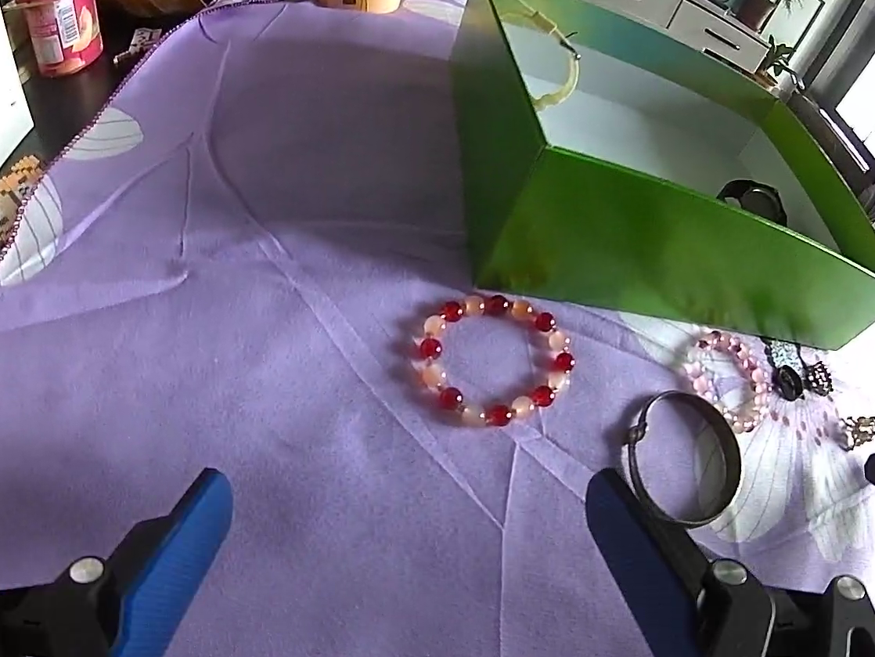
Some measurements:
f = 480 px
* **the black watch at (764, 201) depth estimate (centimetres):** 25.7
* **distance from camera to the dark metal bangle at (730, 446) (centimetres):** 17.4
